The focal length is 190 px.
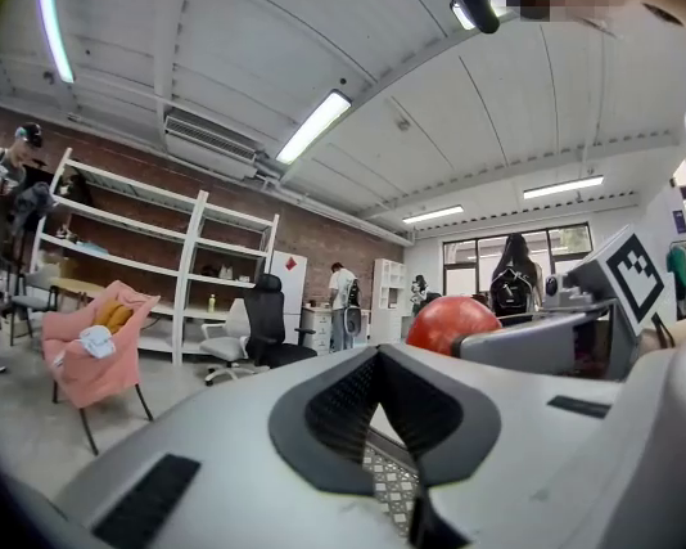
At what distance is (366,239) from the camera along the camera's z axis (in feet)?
13.358

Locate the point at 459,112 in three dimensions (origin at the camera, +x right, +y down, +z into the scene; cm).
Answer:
(100.2, -143.1, 117.5)

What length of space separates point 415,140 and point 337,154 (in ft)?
3.397

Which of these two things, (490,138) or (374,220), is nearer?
(490,138)

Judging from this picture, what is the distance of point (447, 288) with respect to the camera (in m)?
3.724

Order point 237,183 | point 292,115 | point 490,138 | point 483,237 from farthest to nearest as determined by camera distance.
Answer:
1. point 483,237
2. point 237,183
3. point 292,115
4. point 490,138

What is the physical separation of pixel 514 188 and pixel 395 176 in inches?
66.28

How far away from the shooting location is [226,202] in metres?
2.478

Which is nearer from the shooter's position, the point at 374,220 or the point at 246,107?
the point at 246,107

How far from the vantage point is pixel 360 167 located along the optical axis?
249.2 centimetres

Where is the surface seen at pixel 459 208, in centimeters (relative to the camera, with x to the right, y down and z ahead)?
(186.5, -104.0, 266.2)

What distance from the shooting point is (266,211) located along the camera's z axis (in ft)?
9.309

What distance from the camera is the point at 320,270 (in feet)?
11.094

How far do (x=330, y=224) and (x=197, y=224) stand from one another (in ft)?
7.288

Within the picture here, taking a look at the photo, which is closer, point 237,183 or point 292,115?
point 292,115

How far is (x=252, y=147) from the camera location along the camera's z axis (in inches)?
79.35

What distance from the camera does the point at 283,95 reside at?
55.46 inches

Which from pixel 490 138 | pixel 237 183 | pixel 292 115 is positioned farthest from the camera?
pixel 237 183

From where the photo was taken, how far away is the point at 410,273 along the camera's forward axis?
14.172ft

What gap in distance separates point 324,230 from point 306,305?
1.366 m

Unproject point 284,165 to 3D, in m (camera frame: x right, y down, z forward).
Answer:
(-0.880, -1.550, 2.506)

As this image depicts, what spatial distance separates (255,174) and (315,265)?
1714mm

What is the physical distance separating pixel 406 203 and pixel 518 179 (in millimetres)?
1765
